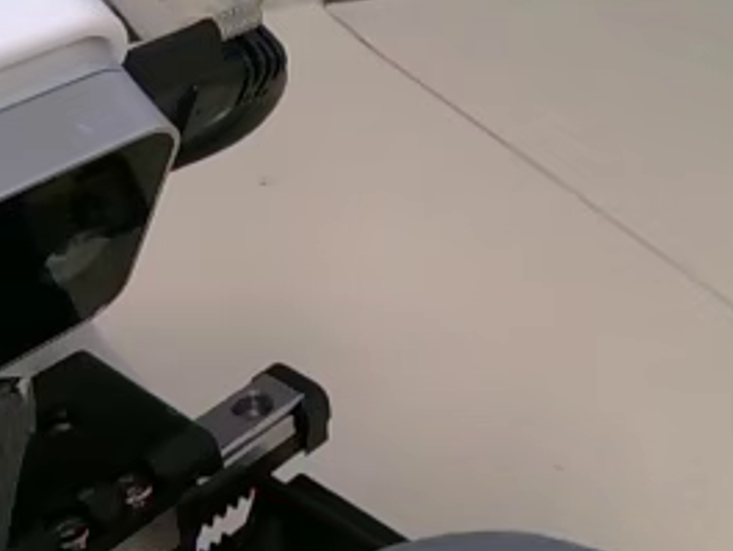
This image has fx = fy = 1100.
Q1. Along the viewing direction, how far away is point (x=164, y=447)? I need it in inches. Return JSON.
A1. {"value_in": 5.8}

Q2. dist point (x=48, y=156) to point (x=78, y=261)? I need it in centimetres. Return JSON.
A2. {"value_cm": 1.9}

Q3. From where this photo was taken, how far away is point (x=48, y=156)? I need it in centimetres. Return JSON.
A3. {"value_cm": 10.4}

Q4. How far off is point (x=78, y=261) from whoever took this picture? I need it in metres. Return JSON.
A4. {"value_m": 0.121}

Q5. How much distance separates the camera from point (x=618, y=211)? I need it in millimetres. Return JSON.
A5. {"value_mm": 500}

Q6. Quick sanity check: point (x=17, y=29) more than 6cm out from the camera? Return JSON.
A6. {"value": true}

